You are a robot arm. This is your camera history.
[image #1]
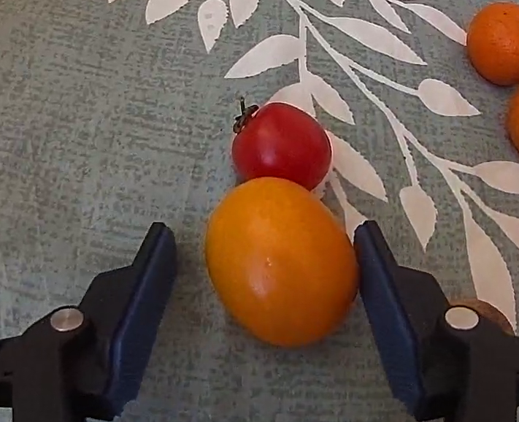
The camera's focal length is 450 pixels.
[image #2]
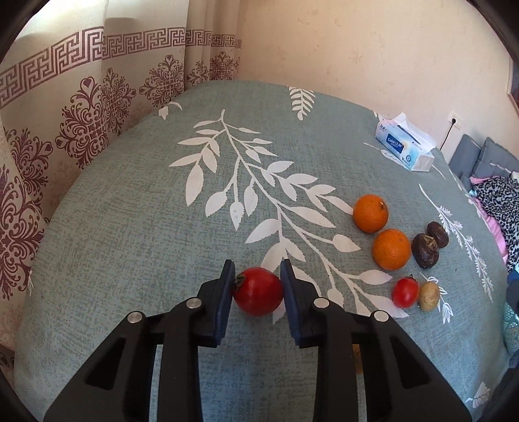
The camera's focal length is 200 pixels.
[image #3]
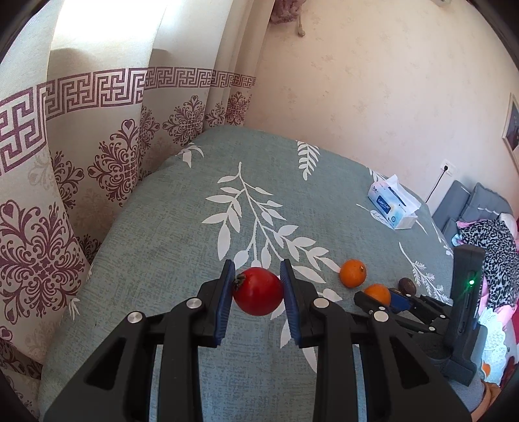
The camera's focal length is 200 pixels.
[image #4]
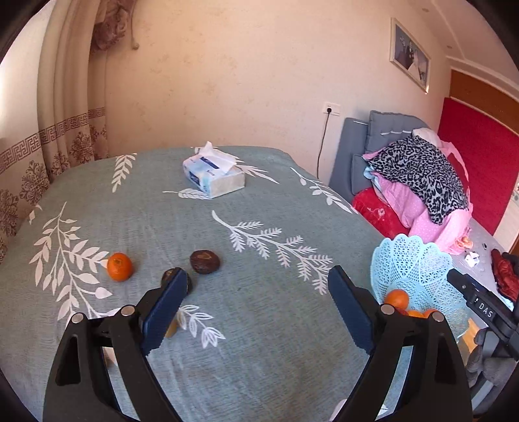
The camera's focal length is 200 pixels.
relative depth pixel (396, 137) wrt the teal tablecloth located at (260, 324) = 1147 mm.
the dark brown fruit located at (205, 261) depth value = 252 mm.
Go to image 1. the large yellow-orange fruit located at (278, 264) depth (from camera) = 101 mm.
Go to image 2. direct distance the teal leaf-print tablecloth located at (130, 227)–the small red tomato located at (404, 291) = 234 mm.
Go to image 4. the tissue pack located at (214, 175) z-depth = 388 mm.
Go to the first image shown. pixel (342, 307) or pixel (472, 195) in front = Pixel (342, 307).
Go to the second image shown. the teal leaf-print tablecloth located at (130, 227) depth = 140 mm.
